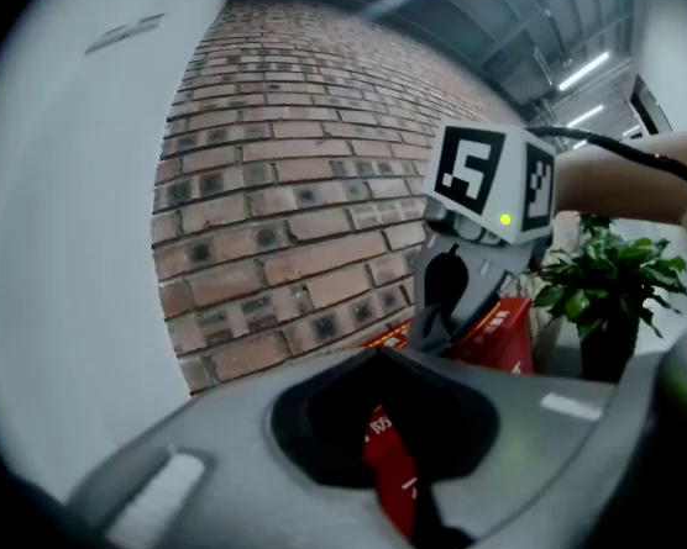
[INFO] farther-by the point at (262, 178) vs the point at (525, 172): 25 centimetres
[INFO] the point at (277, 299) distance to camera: 30 centimetres
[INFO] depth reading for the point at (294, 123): 35 centimetres
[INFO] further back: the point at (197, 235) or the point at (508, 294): The point at (508, 294)
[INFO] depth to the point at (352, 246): 35 centimetres
